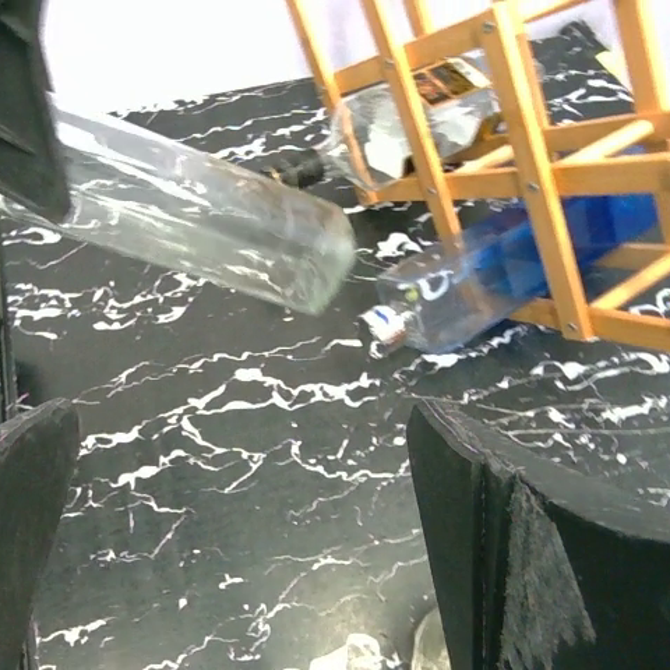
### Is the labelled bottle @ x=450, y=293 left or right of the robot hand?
Right

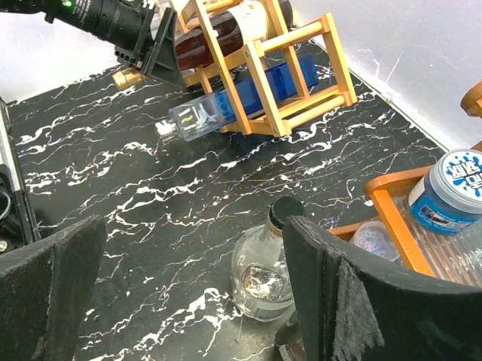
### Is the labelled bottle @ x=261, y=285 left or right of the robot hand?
Right

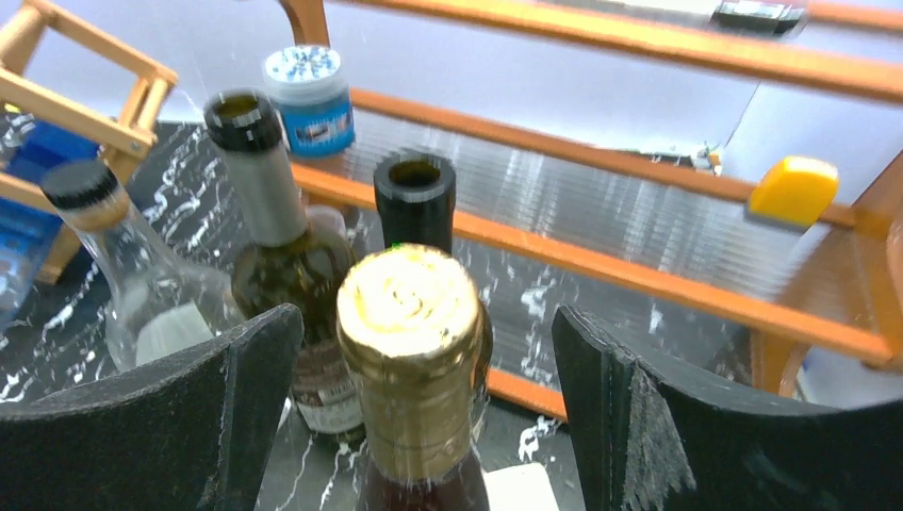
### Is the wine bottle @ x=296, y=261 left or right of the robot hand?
Left

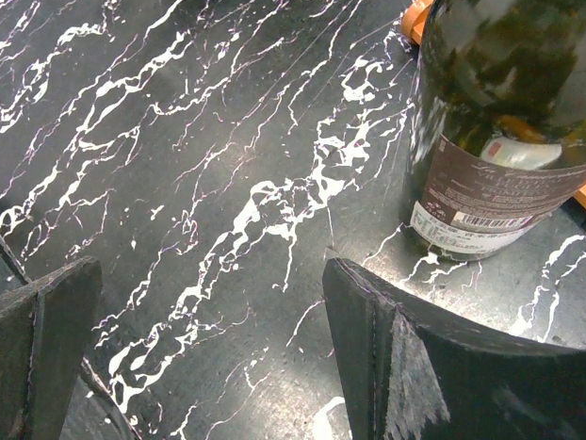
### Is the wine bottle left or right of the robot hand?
Right

